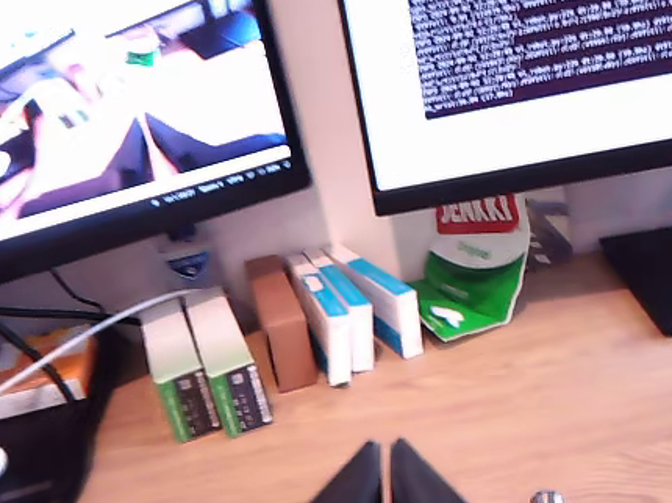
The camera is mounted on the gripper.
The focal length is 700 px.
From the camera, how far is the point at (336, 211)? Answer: 62.3 centimetres
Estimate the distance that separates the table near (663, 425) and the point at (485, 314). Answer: 17.7 centimetres
